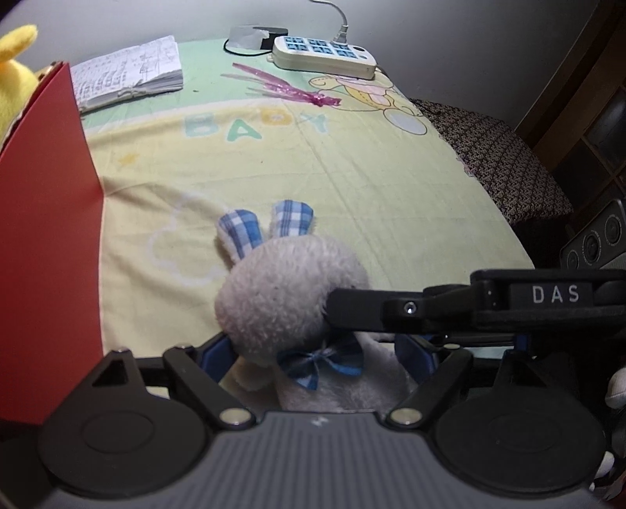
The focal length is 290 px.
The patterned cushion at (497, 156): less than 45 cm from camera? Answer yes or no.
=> no
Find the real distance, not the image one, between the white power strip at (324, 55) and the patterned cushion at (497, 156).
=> I'd say 59.1 cm.
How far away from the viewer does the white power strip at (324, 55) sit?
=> The camera is 36.4 cm from the white power strip at (324, 55).
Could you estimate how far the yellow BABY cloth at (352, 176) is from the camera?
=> I'd say 27.1 cm.
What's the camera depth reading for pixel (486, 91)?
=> Looks like 75.4 cm.
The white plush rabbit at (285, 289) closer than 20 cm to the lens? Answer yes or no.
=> yes
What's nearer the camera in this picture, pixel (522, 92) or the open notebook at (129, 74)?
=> The open notebook at (129, 74) sits closer.
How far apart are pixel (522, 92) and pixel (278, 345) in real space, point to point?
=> I'd say 123.4 cm.
